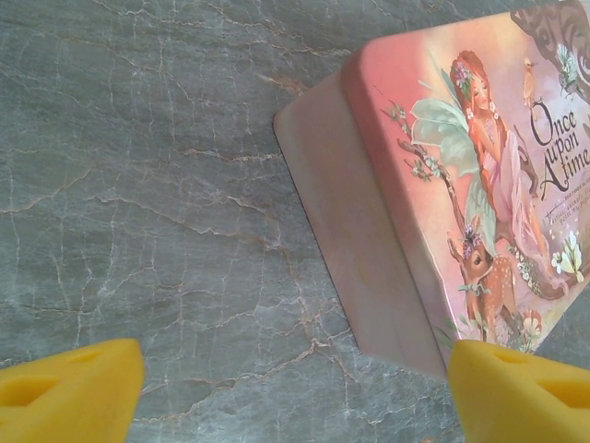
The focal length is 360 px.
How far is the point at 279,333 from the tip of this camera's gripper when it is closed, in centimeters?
12.4

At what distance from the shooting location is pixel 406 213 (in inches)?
6.27

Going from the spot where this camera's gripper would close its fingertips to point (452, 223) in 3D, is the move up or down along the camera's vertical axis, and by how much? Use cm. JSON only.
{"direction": "up", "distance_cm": 3.4}

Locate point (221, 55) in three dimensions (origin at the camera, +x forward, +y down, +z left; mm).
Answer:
(208, -96, 40)

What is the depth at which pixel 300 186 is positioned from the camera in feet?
0.73

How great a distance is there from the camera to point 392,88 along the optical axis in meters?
0.16

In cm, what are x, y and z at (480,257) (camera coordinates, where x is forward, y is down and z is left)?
(17.6, 1.7, -9.3)

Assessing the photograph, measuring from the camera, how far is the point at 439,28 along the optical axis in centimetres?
17.7

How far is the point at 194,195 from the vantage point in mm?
194

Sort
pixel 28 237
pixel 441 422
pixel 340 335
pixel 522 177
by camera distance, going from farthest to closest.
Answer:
pixel 441 422
pixel 340 335
pixel 522 177
pixel 28 237

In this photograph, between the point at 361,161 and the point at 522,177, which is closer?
the point at 361,161

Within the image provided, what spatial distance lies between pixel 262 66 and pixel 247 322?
153 mm

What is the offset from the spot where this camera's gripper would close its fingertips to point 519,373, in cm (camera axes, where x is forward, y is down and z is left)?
(-2.2, -0.5, -4.4)

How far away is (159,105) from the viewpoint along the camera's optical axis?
0.19 m

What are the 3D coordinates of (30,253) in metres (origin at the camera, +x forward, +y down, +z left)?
(0.156, 0.013, 0.113)

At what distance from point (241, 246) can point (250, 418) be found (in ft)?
0.31

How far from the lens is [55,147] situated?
0.16 meters

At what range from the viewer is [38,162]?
160mm

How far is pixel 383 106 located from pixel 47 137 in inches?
5.89

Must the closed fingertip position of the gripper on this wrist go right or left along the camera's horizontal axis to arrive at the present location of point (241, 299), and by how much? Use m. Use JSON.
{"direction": "left", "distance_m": 0.029}

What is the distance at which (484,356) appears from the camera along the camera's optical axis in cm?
7.9

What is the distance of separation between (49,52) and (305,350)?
20.5cm

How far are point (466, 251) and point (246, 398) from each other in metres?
0.14

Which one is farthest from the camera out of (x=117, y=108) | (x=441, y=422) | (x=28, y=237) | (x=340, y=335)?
(x=441, y=422)

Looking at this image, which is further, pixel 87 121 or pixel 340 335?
pixel 340 335

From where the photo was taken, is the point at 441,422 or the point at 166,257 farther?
the point at 441,422
